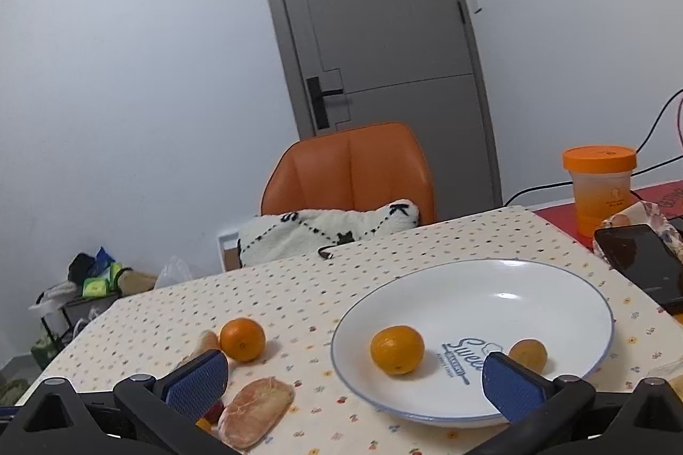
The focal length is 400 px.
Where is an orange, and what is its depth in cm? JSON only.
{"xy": [396, 347], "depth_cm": 27.6}
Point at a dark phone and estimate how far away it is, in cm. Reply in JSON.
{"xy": [634, 250], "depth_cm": 34.8}
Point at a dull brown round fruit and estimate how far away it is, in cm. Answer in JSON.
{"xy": [527, 352], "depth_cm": 24.5}
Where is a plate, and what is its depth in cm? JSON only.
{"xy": [473, 308], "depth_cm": 34.2}
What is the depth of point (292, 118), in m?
1.710
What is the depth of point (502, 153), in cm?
171.3
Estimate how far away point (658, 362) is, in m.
0.221
